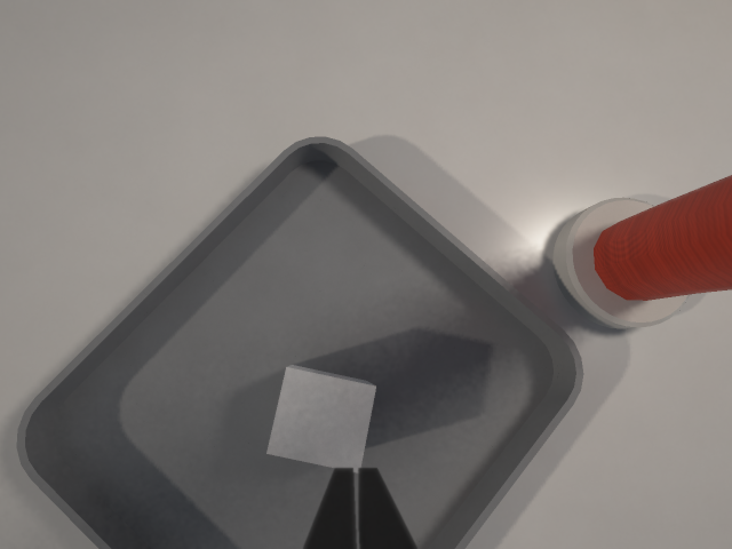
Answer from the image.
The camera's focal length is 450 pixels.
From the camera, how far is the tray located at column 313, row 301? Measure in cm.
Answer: About 30.2 cm
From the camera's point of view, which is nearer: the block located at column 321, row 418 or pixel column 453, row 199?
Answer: The block located at column 321, row 418
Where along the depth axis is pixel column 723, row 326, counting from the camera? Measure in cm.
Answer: About 33.2 cm
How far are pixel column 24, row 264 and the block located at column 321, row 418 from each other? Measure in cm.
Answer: About 22.7 cm
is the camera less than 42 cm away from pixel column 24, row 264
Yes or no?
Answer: Yes
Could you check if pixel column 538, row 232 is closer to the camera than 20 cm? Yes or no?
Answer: No
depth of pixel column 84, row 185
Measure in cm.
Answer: About 30.2 cm
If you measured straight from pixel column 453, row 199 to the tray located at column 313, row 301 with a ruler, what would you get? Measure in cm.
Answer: About 12.5 cm
